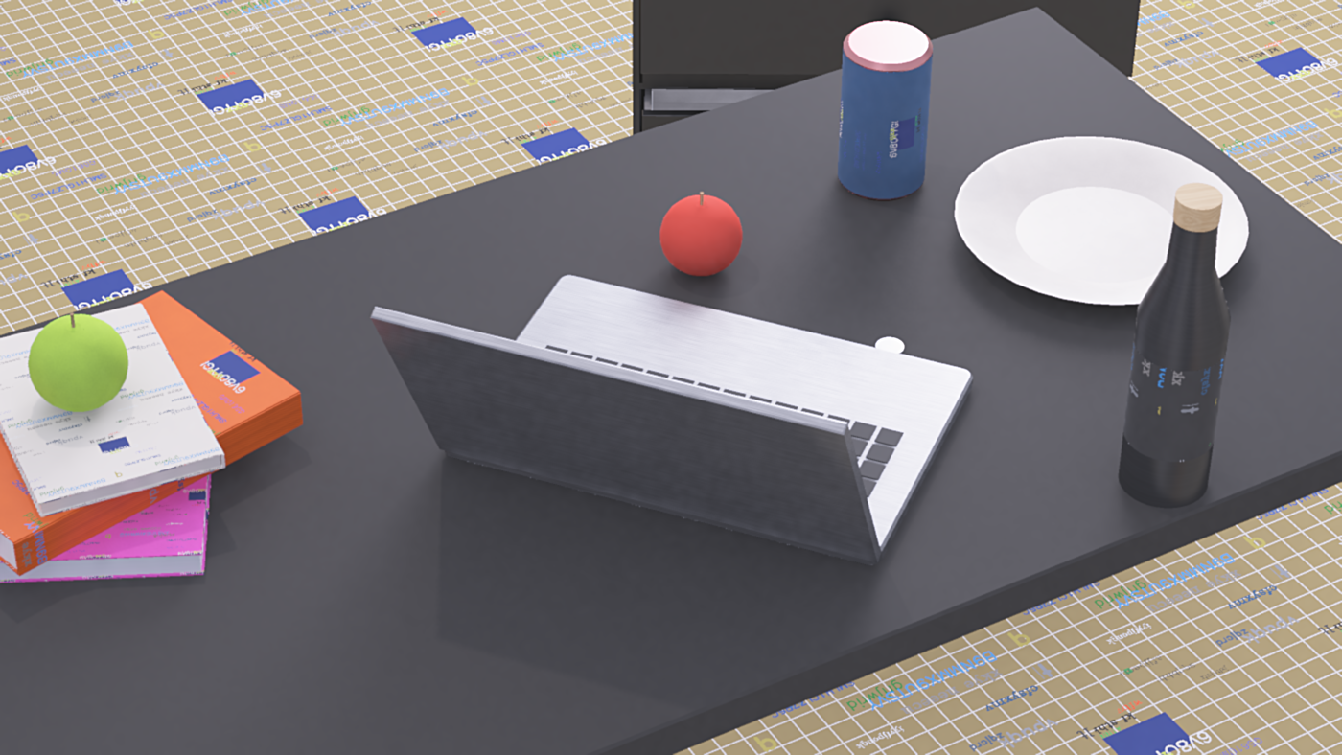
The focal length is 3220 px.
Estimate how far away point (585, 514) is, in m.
2.132
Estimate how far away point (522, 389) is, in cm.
202.5
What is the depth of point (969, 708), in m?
3.335
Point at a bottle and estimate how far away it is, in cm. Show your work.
Position in the image: (1178, 362)
Edge pixels: (1134, 339), (1226, 350)
Apparent size = sqrt((1226 - 1134)^2 + (350 - 339)^2) = 93 px
Physical size ≈ 5.9 cm
Depth = focal length * physical size / apparent size = 3220 * 5.9 / 93 = 204.3 cm
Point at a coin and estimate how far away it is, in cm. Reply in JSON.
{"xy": [890, 345], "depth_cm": 227.6}
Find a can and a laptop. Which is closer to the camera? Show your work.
Can: at (884, 110), depth ≈ 236.7 cm
Laptop: at (685, 424), depth ≈ 198.6 cm
Compare the depths: 198.6 < 236.7
Answer: laptop
